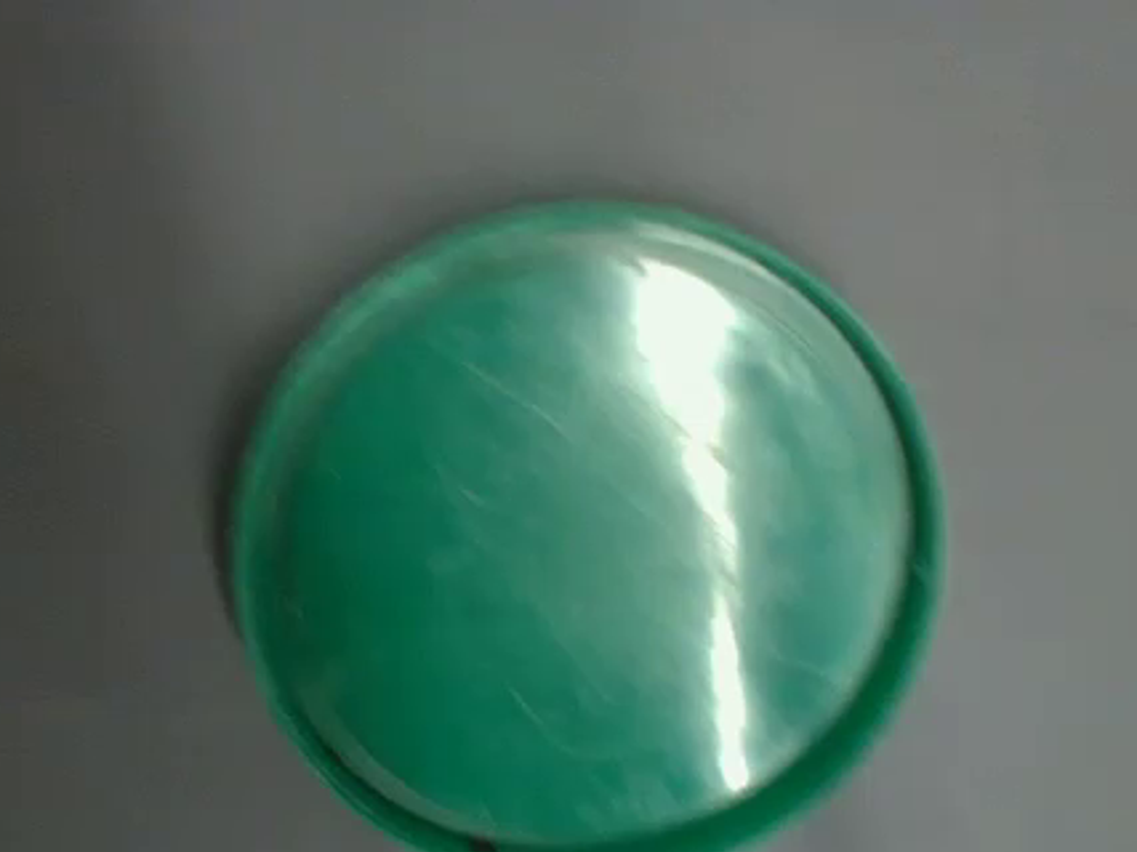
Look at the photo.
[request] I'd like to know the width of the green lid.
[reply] 8.6 centimeters
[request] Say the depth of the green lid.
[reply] 19.9 centimeters
